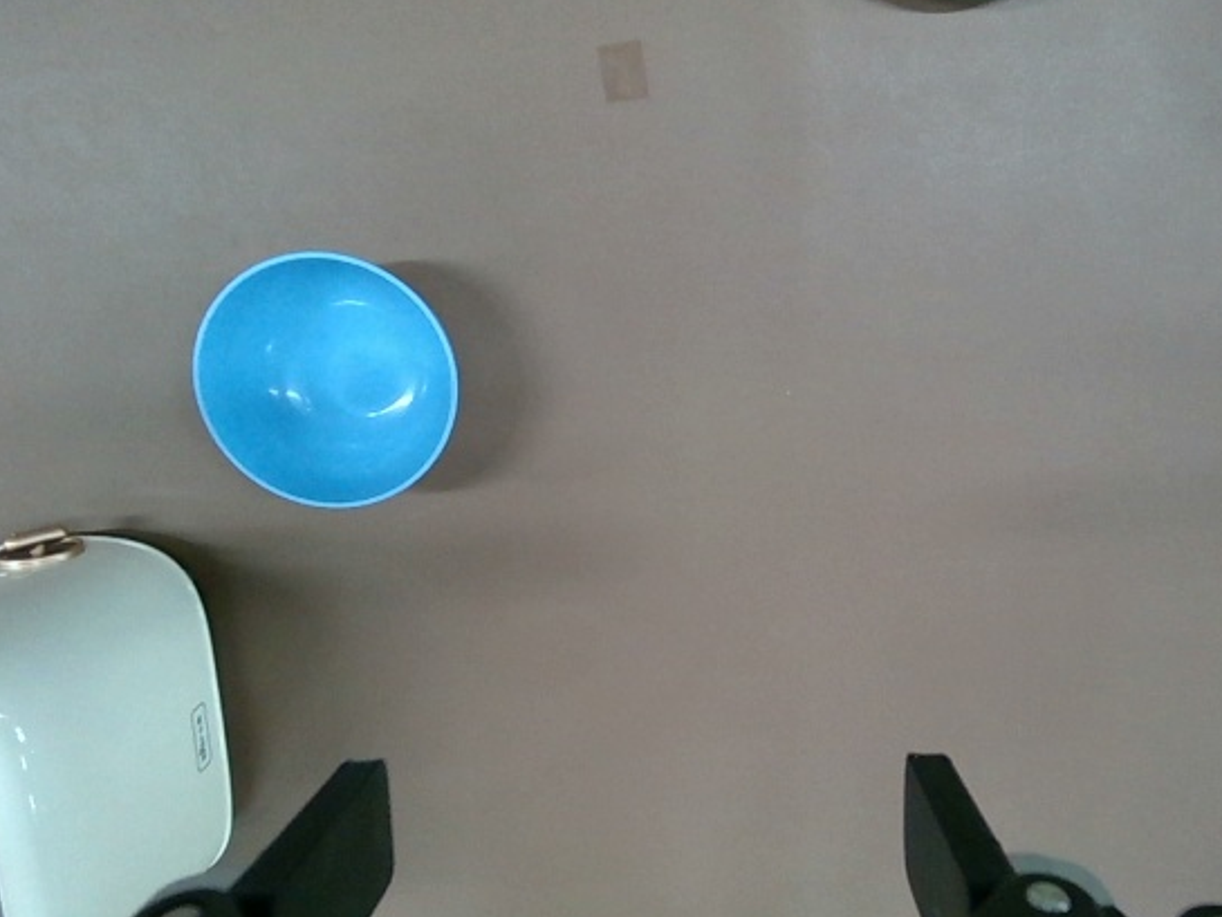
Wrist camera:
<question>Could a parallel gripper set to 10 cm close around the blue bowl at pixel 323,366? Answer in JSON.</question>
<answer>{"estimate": false}</answer>
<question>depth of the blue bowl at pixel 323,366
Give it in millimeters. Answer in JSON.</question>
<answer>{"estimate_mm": 489}</answer>
